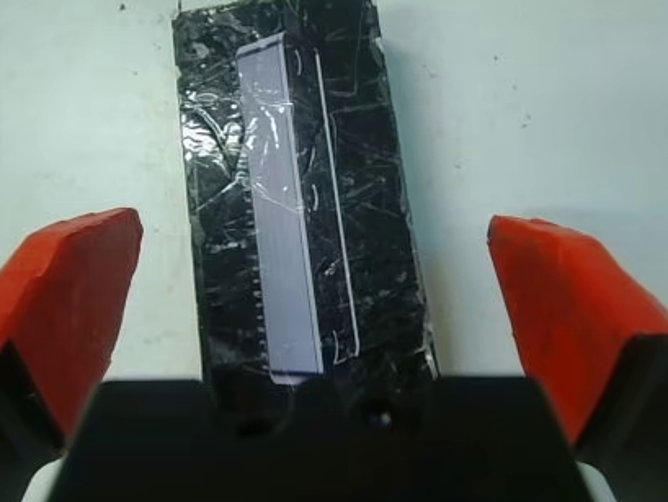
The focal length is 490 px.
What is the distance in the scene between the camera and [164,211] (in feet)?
0.49

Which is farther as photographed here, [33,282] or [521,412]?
[33,282]

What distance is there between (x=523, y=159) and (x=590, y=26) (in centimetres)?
4.8

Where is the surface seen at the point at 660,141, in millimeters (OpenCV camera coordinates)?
(97, -32, 151)

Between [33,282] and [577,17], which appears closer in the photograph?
[33,282]

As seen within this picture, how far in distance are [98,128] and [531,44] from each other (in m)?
0.14

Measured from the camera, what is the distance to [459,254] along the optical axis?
0.14 metres

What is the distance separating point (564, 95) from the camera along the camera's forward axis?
0.15 metres

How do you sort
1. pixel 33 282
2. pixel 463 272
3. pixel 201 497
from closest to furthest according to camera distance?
pixel 201 497 → pixel 33 282 → pixel 463 272

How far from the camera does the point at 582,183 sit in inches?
5.83

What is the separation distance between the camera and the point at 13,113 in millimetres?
156

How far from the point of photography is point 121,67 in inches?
6.24

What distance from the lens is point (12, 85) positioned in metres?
0.16

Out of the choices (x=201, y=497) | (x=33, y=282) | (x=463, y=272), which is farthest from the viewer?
(x=463, y=272)

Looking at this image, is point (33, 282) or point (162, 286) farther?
point (162, 286)

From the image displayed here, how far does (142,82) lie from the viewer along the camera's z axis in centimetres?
15.7

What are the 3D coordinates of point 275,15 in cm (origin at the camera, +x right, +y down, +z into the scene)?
(-1.6, -6.3, 13.3)

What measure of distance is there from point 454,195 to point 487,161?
15 millimetres

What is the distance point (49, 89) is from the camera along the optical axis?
0.517 feet

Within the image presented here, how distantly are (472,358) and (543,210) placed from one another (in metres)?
0.05

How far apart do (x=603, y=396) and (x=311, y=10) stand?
114mm

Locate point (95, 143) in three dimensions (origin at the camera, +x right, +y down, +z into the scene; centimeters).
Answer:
(-7.5, -3.4, 15.4)

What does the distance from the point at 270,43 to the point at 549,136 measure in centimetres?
8.6
